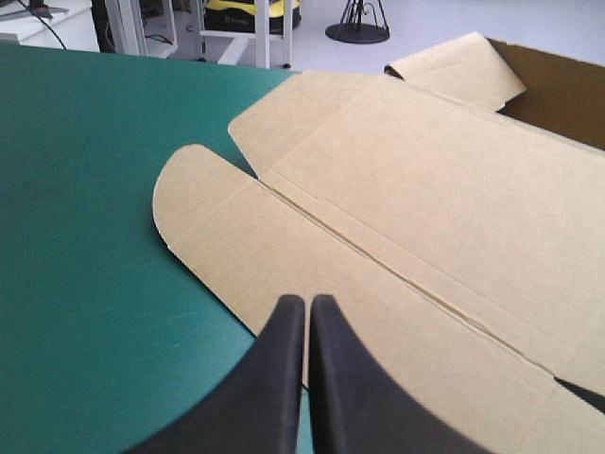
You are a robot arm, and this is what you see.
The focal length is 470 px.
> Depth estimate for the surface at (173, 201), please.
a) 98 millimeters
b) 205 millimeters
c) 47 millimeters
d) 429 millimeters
d
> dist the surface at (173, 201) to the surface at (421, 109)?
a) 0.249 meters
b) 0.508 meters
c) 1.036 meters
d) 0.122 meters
a
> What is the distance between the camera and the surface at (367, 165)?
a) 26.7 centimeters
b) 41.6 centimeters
b
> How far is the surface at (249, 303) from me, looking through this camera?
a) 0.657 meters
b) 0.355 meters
b
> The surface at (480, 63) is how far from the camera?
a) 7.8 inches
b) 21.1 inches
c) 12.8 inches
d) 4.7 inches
b
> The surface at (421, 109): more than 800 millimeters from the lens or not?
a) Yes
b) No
b
